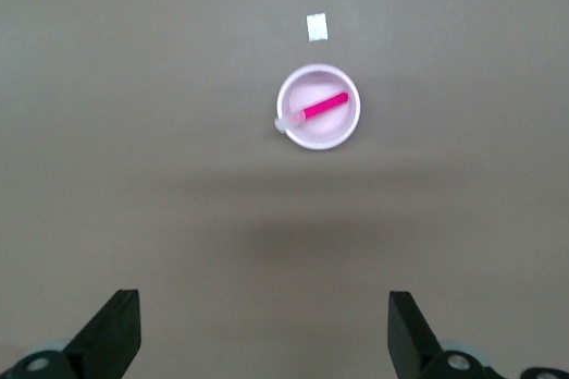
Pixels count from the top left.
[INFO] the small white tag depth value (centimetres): 52.9
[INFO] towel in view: NO
